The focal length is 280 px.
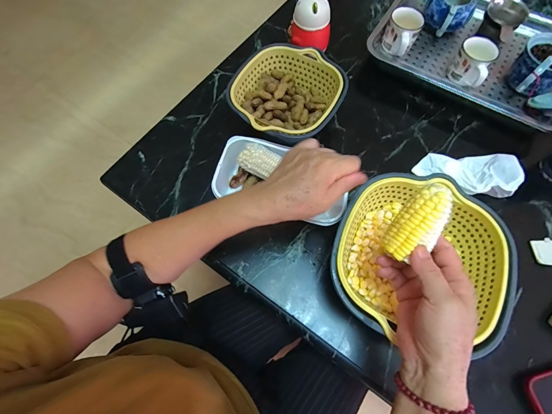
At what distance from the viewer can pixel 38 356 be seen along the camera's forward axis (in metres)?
0.207

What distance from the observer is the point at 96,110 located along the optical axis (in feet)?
4.010

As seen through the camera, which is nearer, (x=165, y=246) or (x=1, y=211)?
(x=165, y=246)

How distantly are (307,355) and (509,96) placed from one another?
0.557 metres

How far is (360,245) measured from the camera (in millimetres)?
388

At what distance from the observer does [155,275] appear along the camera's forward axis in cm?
31.0

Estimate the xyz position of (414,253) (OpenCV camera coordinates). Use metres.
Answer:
(0.130, 0.043, 0.266)

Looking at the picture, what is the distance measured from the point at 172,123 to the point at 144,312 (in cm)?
32.1

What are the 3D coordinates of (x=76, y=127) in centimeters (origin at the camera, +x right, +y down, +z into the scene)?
(-77.7, -31.1, 110.6)

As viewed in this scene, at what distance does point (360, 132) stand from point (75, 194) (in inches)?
41.15

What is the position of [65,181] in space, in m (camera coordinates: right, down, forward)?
(-0.750, -0.090, 1.011)

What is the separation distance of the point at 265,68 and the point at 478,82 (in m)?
0.349

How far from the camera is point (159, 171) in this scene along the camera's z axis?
0.466 metres

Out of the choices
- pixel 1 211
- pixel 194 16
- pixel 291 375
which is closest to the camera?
pixel 291 375

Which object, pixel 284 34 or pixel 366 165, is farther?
pixel 284 34

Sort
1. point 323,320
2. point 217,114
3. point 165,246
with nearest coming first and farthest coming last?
point 165,246 → point 323,320 → point 217,114

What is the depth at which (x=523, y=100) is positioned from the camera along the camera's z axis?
0.482 meters

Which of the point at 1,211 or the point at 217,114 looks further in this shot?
the point at 1,211

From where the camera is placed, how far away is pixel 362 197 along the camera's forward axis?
36.0 cm

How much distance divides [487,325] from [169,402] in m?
0.324

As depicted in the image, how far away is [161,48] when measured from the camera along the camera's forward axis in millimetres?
1215

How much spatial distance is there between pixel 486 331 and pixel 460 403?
105 millimetres

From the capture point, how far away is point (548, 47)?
1.517 feet
